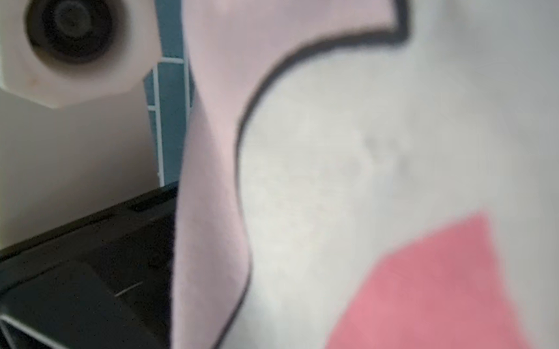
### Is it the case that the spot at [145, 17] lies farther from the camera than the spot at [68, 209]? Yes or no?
No.

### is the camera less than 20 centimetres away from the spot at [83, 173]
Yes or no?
Yes.

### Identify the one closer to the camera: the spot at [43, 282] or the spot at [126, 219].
The spot at [43, 282].

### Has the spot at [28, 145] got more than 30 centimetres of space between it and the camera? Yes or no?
No.

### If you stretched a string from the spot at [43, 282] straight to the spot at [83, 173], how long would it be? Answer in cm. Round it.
3 centimetres.

